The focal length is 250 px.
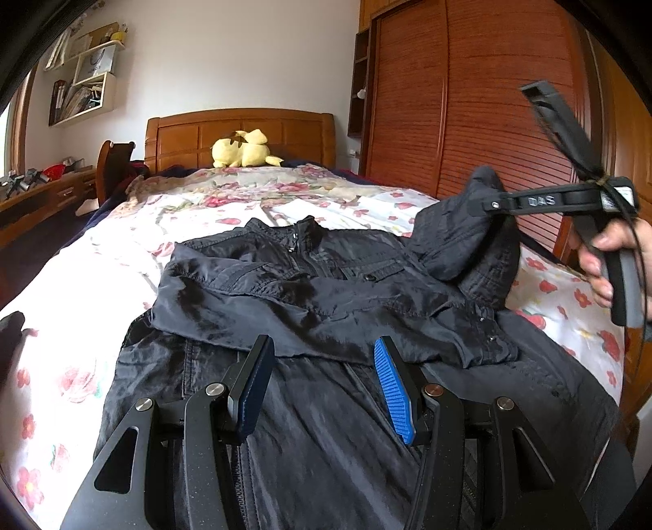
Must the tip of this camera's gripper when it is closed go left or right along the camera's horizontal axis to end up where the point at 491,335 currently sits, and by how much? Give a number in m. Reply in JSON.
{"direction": "right", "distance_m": 0.169}

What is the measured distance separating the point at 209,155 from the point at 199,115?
31.7 cm

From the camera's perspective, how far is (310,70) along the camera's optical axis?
54.52 inches

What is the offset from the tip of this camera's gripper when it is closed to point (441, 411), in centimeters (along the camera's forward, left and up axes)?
(-6.7, -3.7, -0.4)

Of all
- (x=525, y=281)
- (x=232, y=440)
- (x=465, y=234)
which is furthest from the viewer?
(x=525, y=281)

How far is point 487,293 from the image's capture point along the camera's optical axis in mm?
246

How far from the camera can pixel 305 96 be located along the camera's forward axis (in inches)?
58.06

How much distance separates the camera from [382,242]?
15.39 inches

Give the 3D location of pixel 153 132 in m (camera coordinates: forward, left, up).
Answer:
(1.220, 1.102, 0.992)

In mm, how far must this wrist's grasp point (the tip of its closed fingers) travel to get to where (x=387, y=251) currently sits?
266

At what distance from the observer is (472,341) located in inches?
7.90

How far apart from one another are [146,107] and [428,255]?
1.985 m

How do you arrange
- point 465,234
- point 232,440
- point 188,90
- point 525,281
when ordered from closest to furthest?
1. point 232,440
2. point 465,234
3. point 525,281
4. point 188,90

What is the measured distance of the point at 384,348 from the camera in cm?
10.8

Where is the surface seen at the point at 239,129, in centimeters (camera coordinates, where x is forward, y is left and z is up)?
(138.0, 51.2, 97.6)

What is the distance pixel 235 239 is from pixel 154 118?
5.451 feet

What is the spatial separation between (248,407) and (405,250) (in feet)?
1.076

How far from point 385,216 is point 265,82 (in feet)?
4.990

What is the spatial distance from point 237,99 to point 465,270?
1.805 meters

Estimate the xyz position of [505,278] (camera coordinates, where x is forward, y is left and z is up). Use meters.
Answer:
(0.233, -0.210, 0.004)

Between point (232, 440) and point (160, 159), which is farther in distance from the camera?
point (160, 159)

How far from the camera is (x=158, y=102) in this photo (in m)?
1.177

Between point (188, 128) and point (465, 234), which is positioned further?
point (188, 128)

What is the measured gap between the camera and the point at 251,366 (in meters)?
0.087

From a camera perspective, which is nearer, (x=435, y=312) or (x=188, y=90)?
(x=435, y=312)

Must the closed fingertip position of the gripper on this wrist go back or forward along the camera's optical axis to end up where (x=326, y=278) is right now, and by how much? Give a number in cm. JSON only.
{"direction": "forward", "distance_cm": 16.5}

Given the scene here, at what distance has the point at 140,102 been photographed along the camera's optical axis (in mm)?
1120
